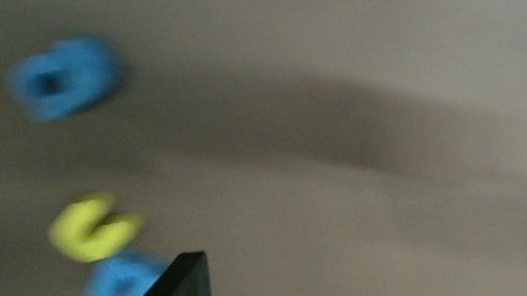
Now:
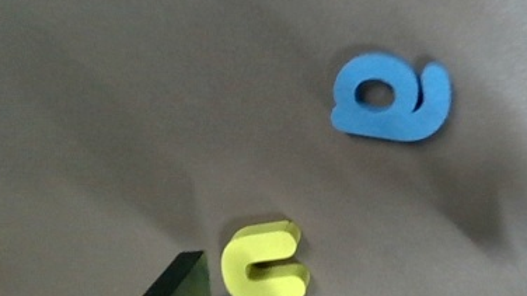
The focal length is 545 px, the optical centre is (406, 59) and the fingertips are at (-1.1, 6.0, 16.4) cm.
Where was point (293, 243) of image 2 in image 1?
[107, 204]
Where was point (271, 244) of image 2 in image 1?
[88, 212]
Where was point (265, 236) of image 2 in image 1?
[85, 205]
